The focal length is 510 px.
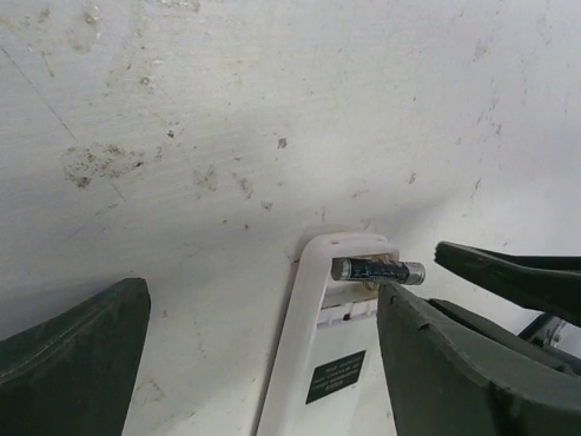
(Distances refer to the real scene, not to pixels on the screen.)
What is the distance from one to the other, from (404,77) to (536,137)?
17.9 centimetres

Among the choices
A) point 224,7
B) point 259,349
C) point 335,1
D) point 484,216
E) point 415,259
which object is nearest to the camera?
point 224,7

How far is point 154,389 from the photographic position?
16.8 centimetres

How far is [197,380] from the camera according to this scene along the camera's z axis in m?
0.181

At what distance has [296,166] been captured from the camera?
0.186 m

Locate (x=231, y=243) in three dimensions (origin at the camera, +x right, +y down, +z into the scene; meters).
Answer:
(-0.020, 0.009, 0.174)

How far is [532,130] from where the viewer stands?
13.49 inches

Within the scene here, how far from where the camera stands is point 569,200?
1.515 ft

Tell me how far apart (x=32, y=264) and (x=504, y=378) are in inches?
4.31

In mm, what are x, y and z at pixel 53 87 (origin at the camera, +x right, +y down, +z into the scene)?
(-55, -30, 117)

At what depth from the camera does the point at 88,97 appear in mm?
124

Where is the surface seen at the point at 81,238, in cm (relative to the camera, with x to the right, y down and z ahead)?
(-5.5, 0.6, 13.3)

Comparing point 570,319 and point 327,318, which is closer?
point 570,319

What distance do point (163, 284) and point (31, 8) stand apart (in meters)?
0.083

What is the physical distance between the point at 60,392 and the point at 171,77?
8.6cm

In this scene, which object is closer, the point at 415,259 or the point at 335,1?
the point at 335,1

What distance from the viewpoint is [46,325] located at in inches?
3.98

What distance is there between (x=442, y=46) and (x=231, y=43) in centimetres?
12.2

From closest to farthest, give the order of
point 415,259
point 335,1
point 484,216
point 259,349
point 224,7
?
point 224,7 < point 335,1 < point 259,349 < point 415,259 < point 484,216

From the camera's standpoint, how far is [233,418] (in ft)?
0.669

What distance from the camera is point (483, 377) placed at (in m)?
0.078

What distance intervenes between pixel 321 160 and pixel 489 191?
0.171m
